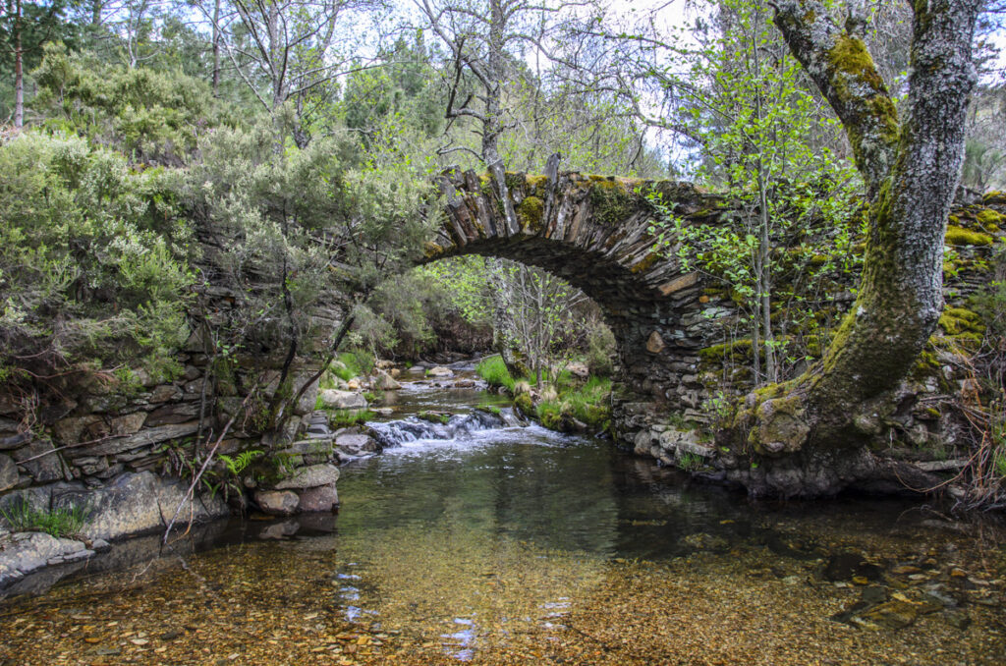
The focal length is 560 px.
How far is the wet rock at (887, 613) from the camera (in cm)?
307.8
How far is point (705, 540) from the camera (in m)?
4.574
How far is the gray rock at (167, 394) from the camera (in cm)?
477.7
